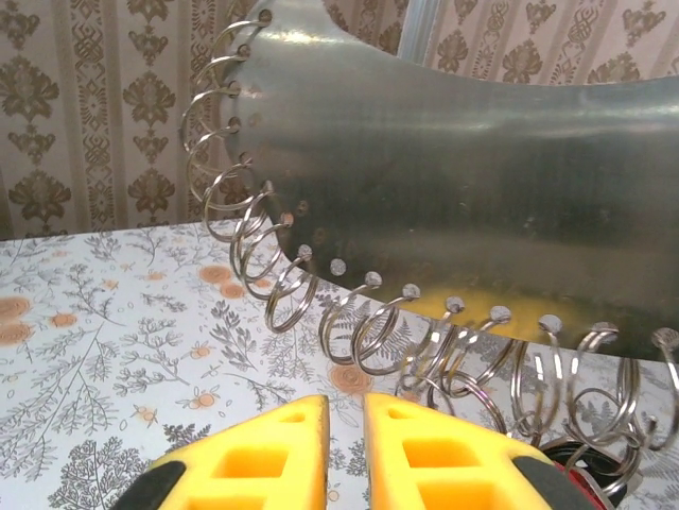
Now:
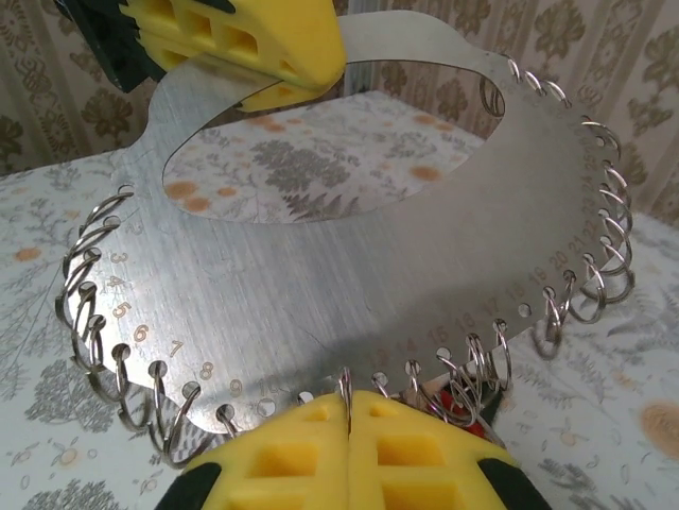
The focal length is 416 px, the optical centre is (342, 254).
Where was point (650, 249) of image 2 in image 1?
[664, 389]
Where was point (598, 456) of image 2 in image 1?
out of view
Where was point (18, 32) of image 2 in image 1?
[96, 113]
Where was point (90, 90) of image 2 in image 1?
[141, 170]
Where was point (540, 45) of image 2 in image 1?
hidden
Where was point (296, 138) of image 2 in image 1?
hidden
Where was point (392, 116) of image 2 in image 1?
hidden
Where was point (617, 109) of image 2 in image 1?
hidden
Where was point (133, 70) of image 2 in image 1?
moved
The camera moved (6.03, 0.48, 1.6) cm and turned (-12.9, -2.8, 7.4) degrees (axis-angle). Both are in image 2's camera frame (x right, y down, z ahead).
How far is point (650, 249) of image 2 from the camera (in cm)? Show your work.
In image 1: (664, 389)
Lens distortion: small
Without the rotation = (664, 389) rotated by (12.9, 2.8, -7.4) degrees = (694, 251)
Parallax in x = 694 - 650 = 44 px
Pixels from centre = 694 - 342 = 352 px
Depth = (focal length * move right - pixels from centre * move ahead) / parallax = (416 * 6.03 - 352 * 1.6) / 44 = (2508.48 - 563.2) / 44 = 1945.28 / 44 = 44.2 cm
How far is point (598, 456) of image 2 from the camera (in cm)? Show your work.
In image 1: out of view, so can't triangulate
Estimated depth ≈ 26.6 cm
